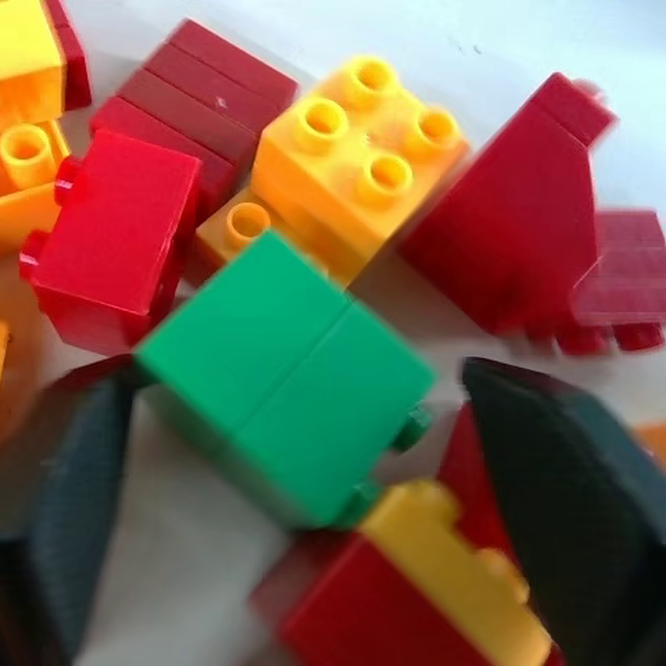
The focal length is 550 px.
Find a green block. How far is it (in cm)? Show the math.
Pixel: (229, 346)
Endpoints: (195, 296), (280, 381)
Size in pixels = √((280 − 195)² + (381 − 296)²) = 120 px
Actual size ≈ 1.9 cm
Distance = focal length × actual size / size in pixels = 550 × 1.9 / 120 = 8.7 cm
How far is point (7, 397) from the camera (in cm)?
10.1
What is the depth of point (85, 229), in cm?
9.2
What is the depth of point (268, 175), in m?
0.109
